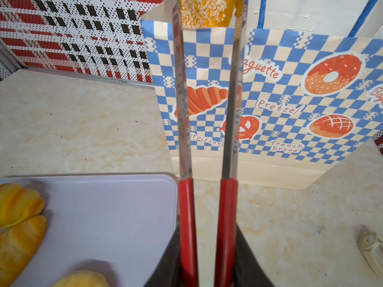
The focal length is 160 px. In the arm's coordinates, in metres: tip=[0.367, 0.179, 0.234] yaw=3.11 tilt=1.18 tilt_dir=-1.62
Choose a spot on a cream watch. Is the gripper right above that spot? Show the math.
Cream watch: at (376, 254)
Where the gripper would land: (200, 267)
Gap right in the image ≈ 0.299 m
Gap up in the image ≈ 0.013 m
Image right, in the arm's axes = (cos(yaw), sin(yaw)) = (cos(3.11), sin(3.11)) = (-1.000, 0.032)
Image up, in the arm's axes = (-sin(yaw), cos(yaw)) = (-0.032, -1.000)
Move = gap right × image right + gap up × image up = 0.299 × (-1.000, 0.032) + 0.013 × (-0.032, -1.000) = (-0.299, -0.003) m
Target = tip + move = (0.367, 0.179) + (-0.299, -0.003) = (0.068, 0.176) m
Distance to move = √((-0.299)² + (-0.003)²) = 0.299 m
Lined up (within 0.02 m)? 0.299 ≥ 0.02, so no
